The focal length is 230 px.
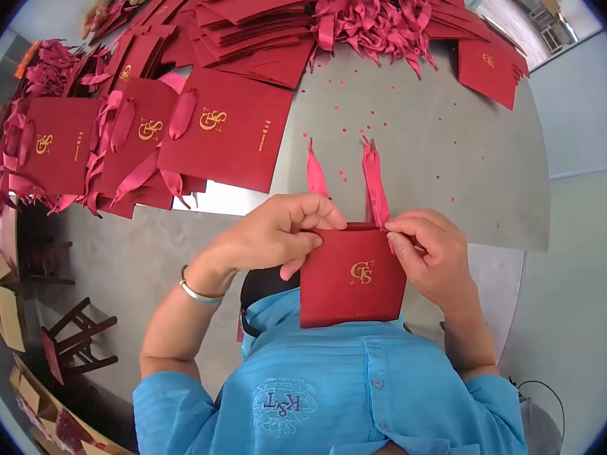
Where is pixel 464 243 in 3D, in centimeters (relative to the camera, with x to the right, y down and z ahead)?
(16.0, 1.6, 19.3)

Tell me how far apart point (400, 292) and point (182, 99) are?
1.204ft

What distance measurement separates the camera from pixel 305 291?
0.280 meters

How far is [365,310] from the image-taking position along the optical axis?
0.284m

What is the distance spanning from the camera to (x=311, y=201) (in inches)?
8.98

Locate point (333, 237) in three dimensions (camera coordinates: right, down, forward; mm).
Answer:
(33, 11, 258)

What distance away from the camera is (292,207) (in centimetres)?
22.1

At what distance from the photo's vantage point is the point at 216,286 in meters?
0.231

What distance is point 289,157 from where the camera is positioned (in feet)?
0.936

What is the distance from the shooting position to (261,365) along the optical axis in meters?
0.213

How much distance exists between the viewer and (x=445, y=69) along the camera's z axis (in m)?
0.297

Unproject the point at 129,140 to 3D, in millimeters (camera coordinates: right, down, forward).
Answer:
(-209, -105, 209)

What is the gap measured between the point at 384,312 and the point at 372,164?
0.197m

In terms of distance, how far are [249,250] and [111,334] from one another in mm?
1641

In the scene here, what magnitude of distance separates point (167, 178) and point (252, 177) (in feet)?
0.344

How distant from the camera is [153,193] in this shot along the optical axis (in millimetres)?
250
